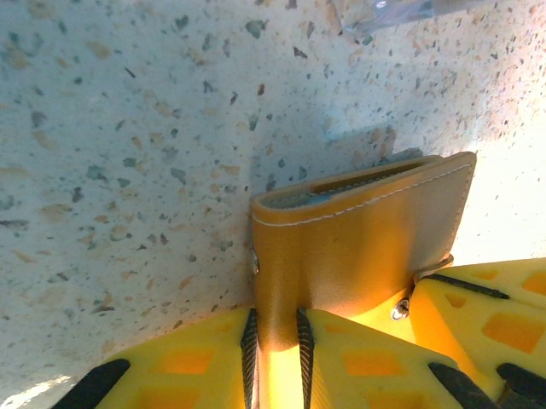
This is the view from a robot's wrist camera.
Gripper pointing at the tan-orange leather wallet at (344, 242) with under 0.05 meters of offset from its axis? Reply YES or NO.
YES
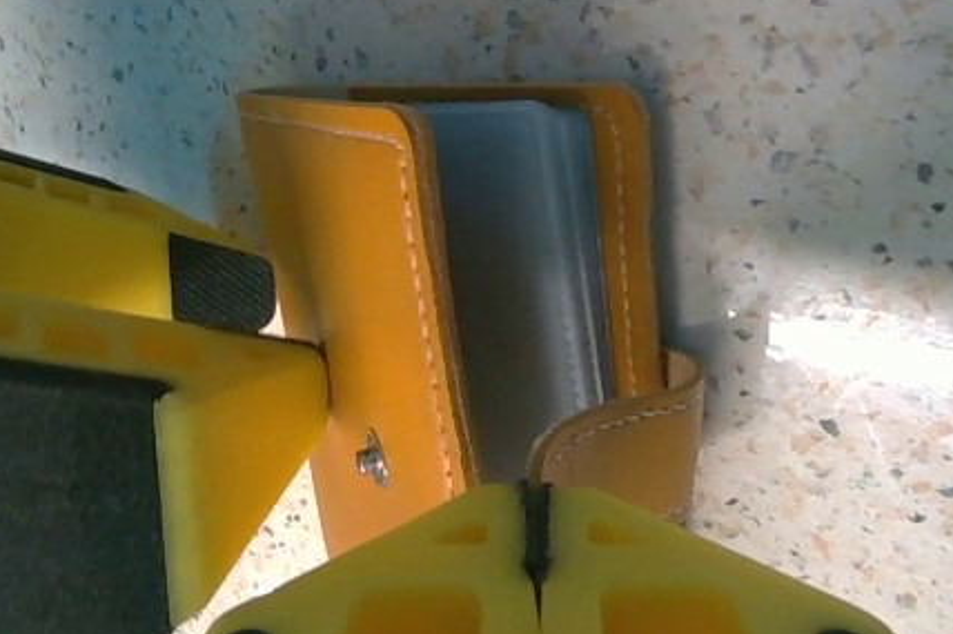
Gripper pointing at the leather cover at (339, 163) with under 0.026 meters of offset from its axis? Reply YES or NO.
NO
